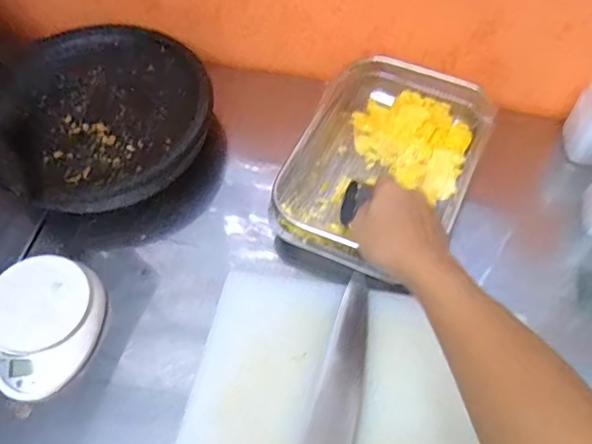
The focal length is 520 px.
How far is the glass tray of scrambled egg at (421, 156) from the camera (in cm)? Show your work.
Endpoints: (426, 68), (344, 265)
Physical size ≈ 26.7 cm
Size in the image = sqrt((426 - 344)^2 + (265 - 68)^2) = 213 px
Distance = focal length * physical size / size in the image = 520 * 26.7 / 213 = 65.2 cm
